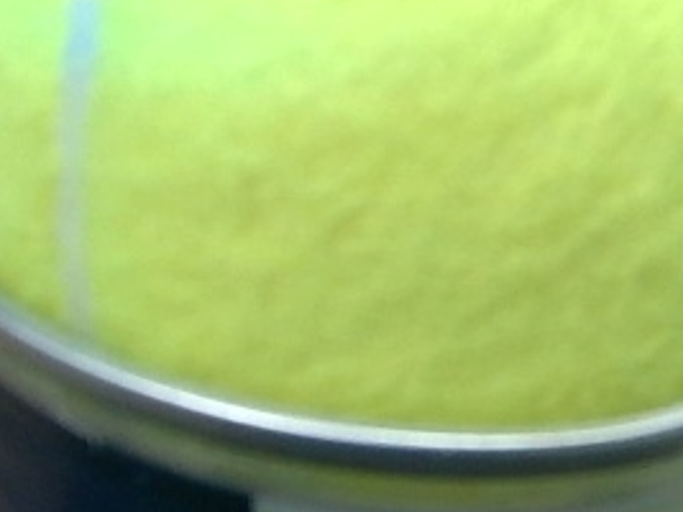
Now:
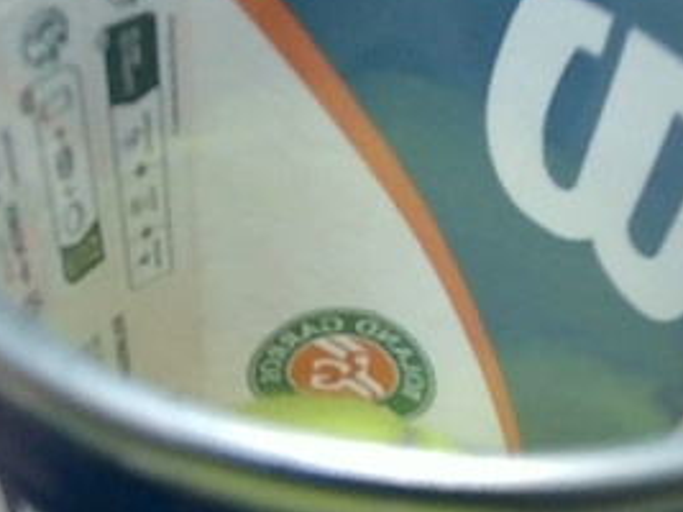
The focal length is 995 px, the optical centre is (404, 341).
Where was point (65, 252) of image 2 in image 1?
hidden
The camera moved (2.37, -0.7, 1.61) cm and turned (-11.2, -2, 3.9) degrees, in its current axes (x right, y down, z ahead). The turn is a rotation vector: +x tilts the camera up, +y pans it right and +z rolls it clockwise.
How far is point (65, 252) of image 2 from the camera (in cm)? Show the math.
Same point in image 1: hidden, so can't triangulate
Depth by eye ≈ 14.6 cm
